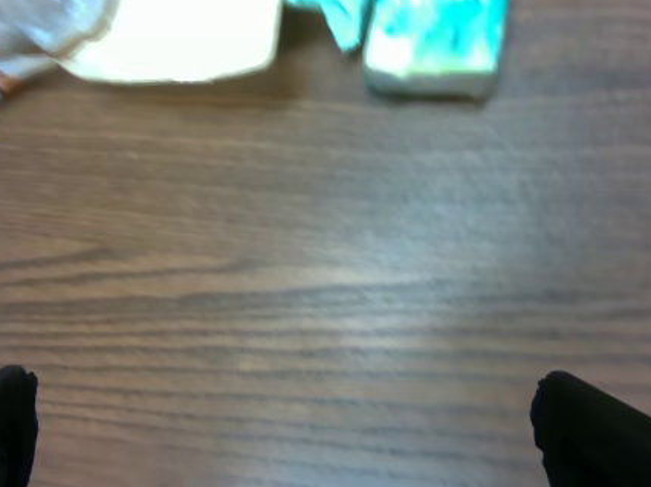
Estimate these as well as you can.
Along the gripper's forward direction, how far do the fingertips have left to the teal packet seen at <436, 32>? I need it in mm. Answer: 127 mm from the fingertips.
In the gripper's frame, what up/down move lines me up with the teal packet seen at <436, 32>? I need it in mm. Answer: It's 56 mm up.
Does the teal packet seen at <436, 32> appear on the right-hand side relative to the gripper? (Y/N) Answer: Y.
